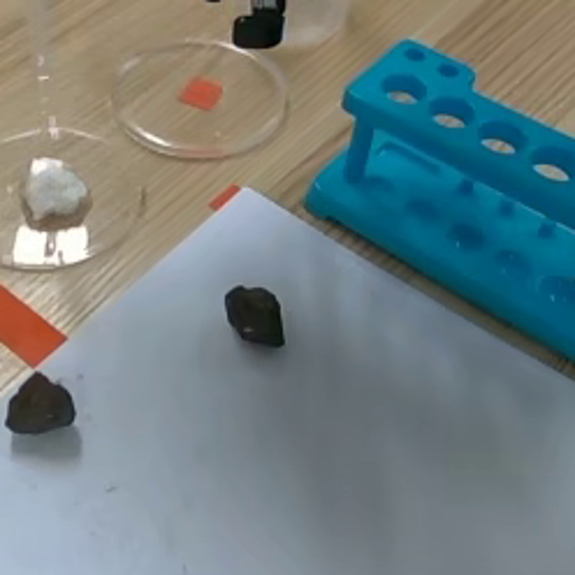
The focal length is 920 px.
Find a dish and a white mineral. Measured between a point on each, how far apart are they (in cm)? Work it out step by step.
Dish: at (105, 214), depth: about 42.5 cm
White mineral: at (59, 191), depth: about 42.2 cm
Difference across the image: about 2.4 cm
Depth difference = 42.5 - 42.2 = 0.3 cm
Distance = sqrt(difference across the image^2 + depth difference^2) = sqrt(2.4^2 + 0.3^2) = 2.4 cm
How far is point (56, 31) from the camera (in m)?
0.523
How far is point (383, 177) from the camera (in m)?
0.422
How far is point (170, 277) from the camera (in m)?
0.401
